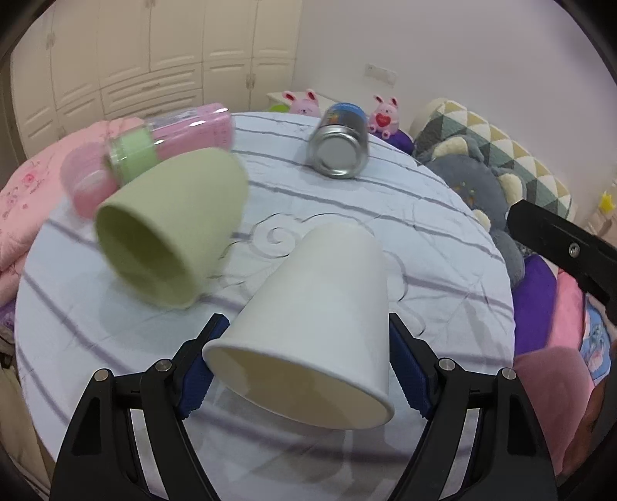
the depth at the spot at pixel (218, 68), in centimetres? 130.3 cm
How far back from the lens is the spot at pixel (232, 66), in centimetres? 134.6 cm
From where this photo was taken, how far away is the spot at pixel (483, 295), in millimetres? 164 mm
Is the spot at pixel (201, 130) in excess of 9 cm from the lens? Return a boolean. true
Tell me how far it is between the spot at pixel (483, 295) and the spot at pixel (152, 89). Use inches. 78.2 in
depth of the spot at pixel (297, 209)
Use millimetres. 204 mm
